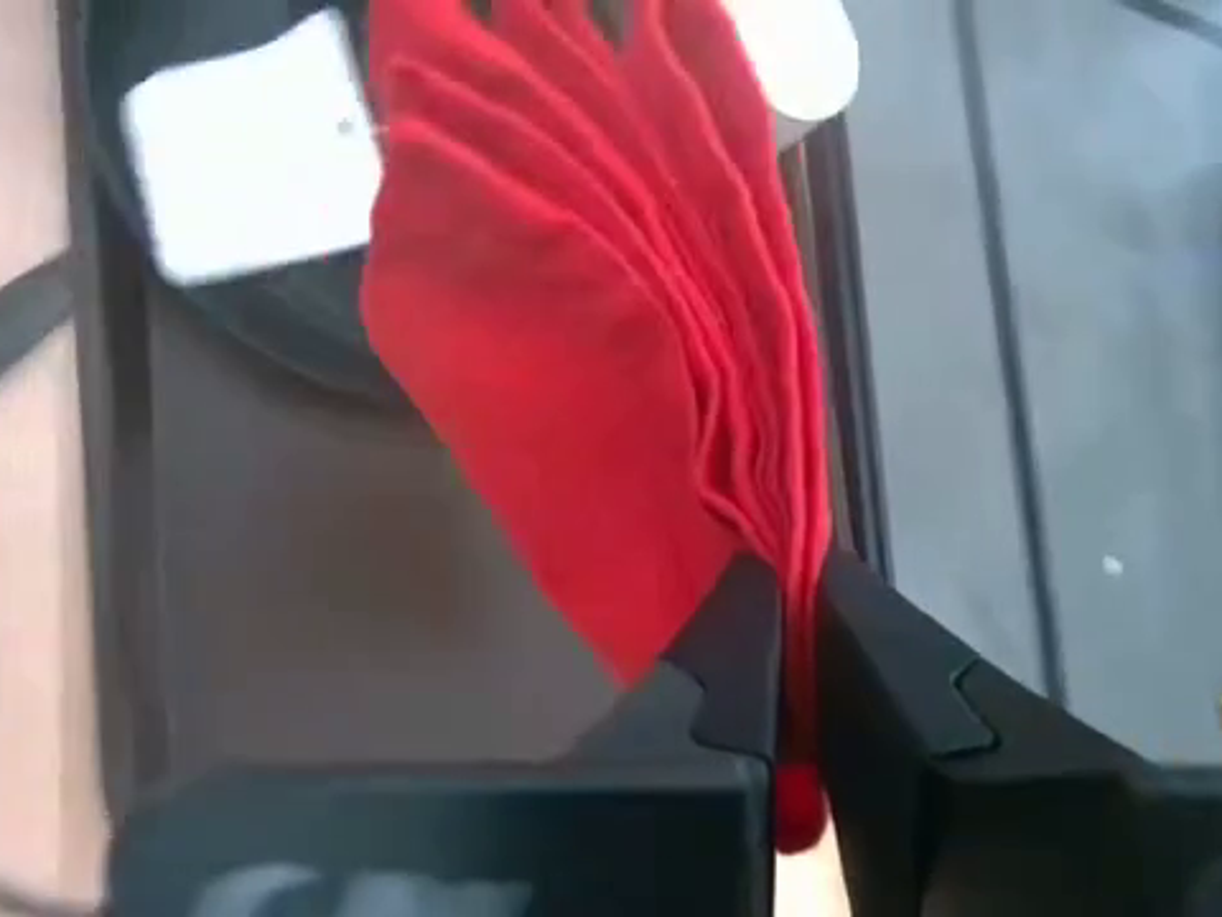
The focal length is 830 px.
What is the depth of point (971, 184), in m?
1.804
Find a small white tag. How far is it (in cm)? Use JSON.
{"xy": [245, 123], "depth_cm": 34.9}
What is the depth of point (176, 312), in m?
0.332
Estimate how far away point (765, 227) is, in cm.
11.0
